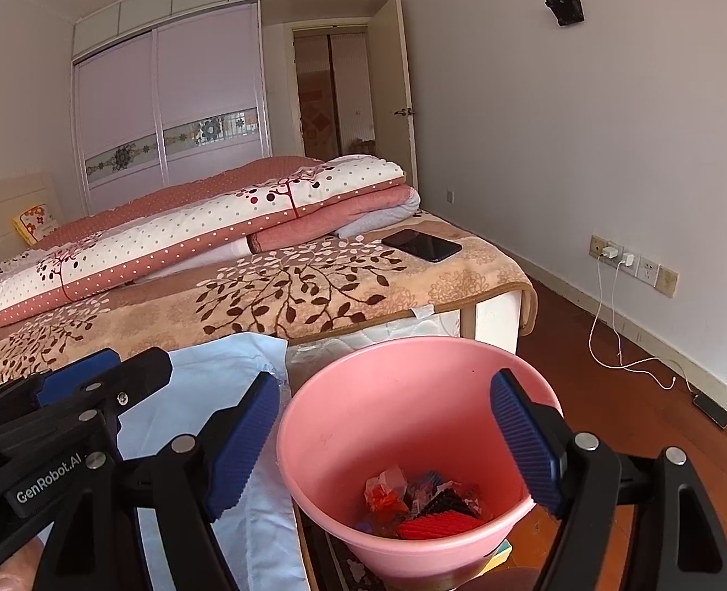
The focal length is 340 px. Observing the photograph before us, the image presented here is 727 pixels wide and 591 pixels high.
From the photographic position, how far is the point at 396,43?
7.099 ft

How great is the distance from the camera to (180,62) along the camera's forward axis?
1.90 metres

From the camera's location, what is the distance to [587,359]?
94.6 cm

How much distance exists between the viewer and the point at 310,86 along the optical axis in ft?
10.01

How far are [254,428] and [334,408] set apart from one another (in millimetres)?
242

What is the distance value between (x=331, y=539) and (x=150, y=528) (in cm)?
23.8

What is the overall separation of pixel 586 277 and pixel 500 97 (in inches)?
39.15

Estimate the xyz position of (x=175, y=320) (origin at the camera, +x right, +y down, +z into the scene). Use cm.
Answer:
(-31.1, 4.2, 49.7)

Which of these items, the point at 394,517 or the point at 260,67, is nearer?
the point at 394,517

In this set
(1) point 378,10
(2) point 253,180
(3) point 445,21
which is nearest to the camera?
(2) point 253,180

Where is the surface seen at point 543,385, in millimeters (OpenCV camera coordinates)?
(145, 75, 241)

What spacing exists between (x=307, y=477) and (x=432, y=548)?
0.15 m

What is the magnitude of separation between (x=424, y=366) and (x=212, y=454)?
292 millimetres

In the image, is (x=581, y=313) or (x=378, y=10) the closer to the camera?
(x=581, y=313)

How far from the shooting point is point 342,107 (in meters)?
3.22

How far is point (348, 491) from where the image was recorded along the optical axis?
1.142 feet

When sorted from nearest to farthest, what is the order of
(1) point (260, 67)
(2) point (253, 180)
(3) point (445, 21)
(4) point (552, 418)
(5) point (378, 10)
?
1. (4) point (552, 418)
2. (2) point (253, 180)
3. (3) point (445, 21)
4. (1) point (260, 67)
5. (5) point (378, 10)

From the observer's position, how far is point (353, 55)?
297.3 centimetres

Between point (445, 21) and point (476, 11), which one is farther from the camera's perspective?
point (445, 21)

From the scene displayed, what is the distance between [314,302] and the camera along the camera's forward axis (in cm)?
50.5

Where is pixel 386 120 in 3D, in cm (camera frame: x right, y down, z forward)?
(19.6, -163.0, 286.4)

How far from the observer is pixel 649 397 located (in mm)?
721

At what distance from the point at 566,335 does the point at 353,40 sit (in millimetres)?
3513
